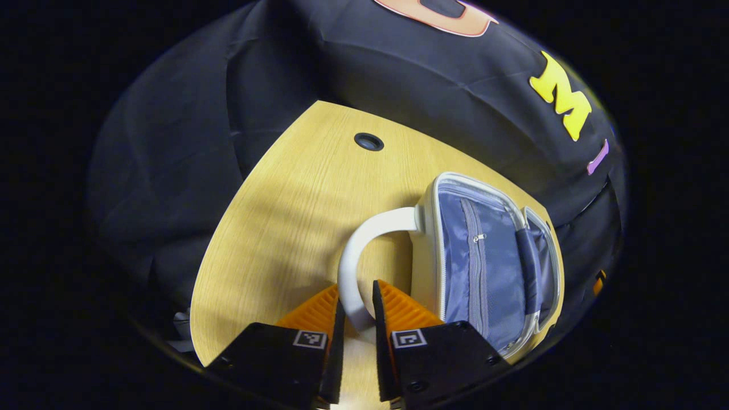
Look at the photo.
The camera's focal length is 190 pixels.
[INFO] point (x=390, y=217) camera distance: 6 in
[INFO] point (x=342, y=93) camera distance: 12 in
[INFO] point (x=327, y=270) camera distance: 6 in
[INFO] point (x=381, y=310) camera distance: 4 in
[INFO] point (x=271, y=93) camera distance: 11 in
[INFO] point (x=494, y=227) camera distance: 8 in
